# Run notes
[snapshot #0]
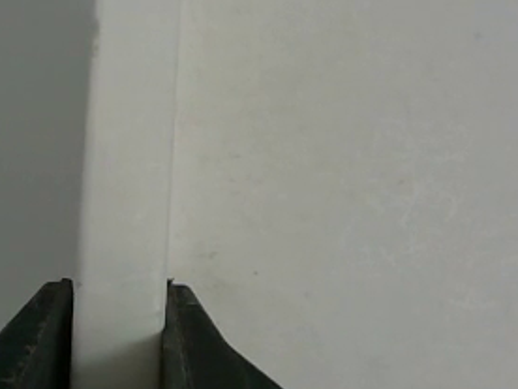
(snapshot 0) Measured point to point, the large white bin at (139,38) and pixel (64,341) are 54 mm apart.
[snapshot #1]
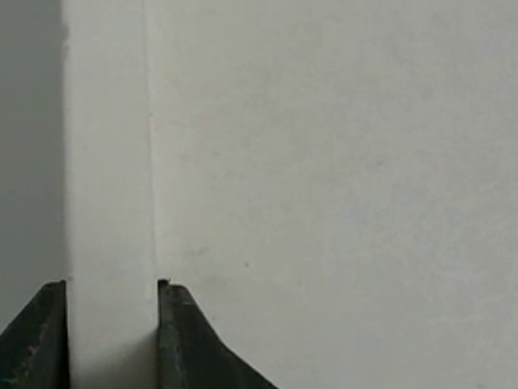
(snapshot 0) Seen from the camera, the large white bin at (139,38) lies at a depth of 127 mm.
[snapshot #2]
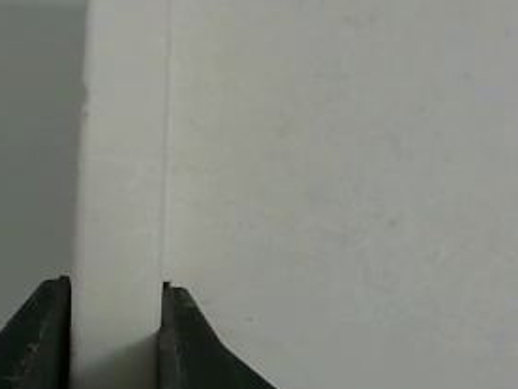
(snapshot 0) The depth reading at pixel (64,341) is 104 mm.
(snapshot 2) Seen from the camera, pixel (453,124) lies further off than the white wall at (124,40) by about 46 mm.
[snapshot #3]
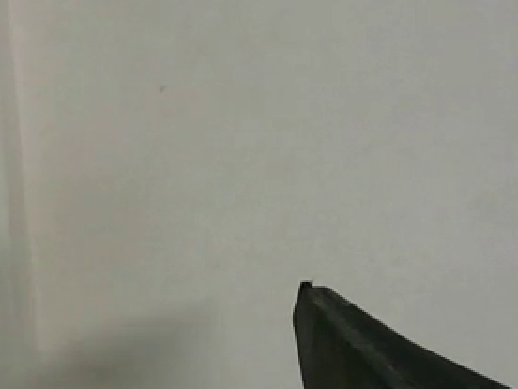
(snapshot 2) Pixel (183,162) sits 157 mm from the camera.
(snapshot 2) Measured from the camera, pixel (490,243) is 170 mm away.
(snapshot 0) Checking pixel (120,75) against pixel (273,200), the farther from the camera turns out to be pixel (273,200).
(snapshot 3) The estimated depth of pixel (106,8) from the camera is 211 mm.
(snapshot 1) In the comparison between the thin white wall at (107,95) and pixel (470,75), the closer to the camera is the thin white wall at (107,95).
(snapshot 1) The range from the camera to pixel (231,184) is 159 mm.
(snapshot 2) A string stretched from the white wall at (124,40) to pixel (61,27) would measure 292 mm.
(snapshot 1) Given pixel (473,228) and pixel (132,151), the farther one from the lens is pixel (473,228).
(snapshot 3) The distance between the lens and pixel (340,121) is 224 mm.
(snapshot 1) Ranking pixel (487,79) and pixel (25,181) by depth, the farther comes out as pixel (25,181).
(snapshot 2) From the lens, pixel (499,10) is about 176 mm away.
